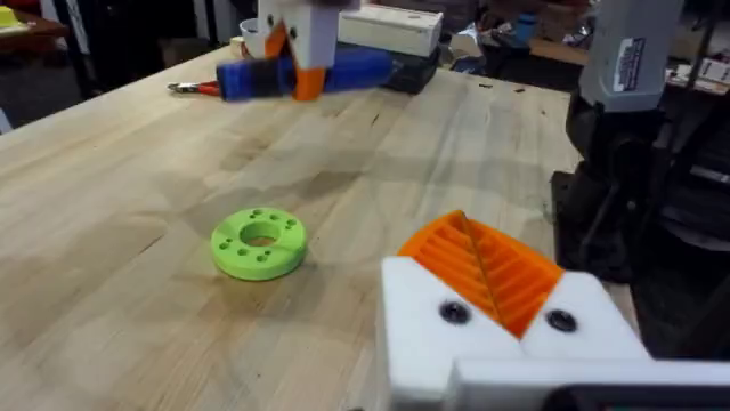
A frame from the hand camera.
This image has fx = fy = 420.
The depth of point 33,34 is 125.2 cm.
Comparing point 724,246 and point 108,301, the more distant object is point 724,246.
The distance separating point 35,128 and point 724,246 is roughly 197.7 cm.
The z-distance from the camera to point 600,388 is 8.2 cm.
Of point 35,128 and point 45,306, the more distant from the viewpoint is point 35,128.
